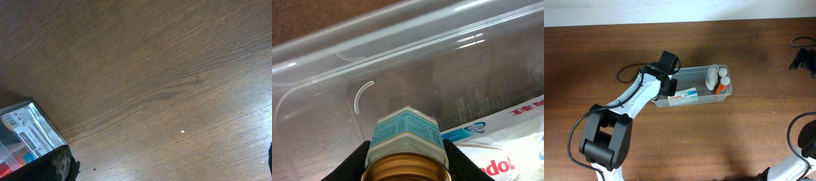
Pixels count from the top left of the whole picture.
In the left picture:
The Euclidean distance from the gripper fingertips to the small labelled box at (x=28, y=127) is 0.28 m.
